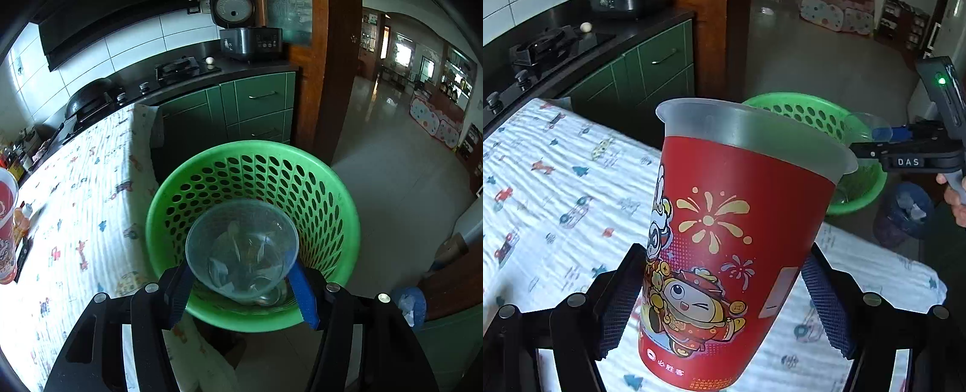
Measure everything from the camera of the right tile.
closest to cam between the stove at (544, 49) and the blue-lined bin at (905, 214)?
the stove
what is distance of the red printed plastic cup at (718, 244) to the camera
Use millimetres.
about 82 mm
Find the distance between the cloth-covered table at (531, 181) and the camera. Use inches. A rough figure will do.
about 12 in
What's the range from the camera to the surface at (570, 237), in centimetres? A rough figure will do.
about 26 cm
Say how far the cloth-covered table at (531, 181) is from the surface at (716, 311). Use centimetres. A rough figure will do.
about 36 cm
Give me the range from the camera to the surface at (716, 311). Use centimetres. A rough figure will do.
about 9 cm
